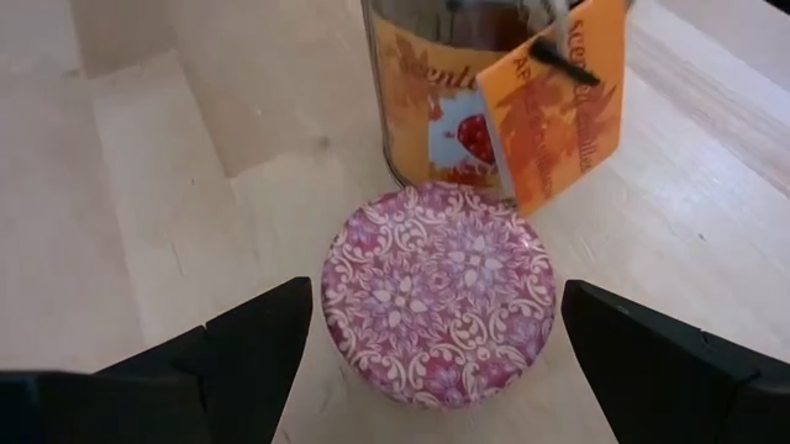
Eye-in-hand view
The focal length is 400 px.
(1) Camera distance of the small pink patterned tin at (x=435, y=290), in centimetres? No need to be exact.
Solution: Roughly 11 centimetres.
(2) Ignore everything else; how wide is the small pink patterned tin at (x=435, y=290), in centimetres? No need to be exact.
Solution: That'd be about 6 centimetres.
